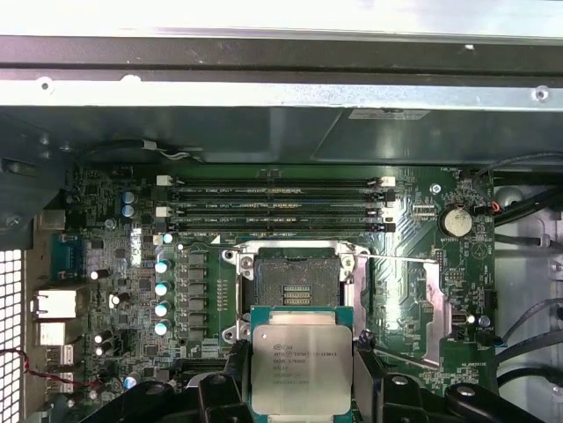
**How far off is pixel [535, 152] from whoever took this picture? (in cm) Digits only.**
20.5

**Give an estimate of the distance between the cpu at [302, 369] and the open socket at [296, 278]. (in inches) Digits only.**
3.8

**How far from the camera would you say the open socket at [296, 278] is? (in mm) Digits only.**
242

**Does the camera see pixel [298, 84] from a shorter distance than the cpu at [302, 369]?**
yes

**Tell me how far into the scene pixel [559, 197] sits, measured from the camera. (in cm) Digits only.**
25.7

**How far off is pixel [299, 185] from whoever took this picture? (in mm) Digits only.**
244

